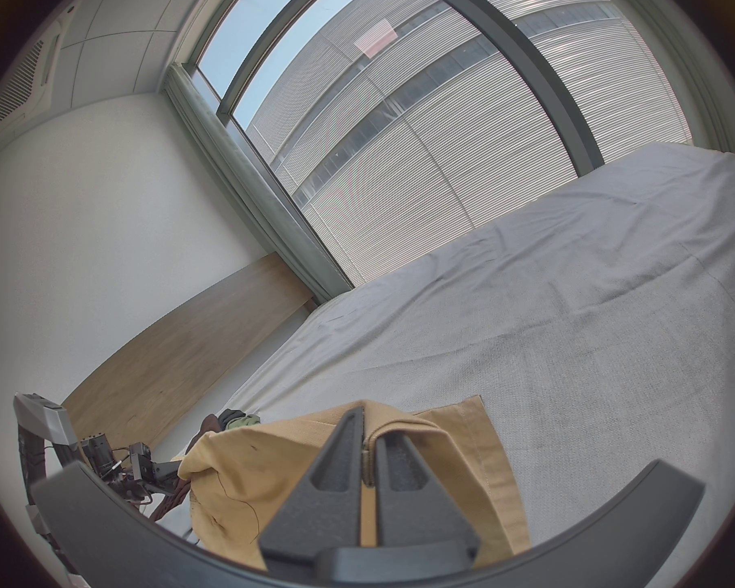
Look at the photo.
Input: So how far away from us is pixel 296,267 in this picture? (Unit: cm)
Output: It's about 125.6 centimetres away.
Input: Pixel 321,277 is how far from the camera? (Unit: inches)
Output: It's about 49.1 inches away.
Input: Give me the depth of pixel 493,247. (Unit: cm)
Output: I'd say 50.2 centimetres.
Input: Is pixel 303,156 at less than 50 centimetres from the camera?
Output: No
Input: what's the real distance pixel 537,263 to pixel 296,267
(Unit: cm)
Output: Estimated: 120.7 centimetres.
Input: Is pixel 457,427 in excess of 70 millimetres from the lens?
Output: Yes
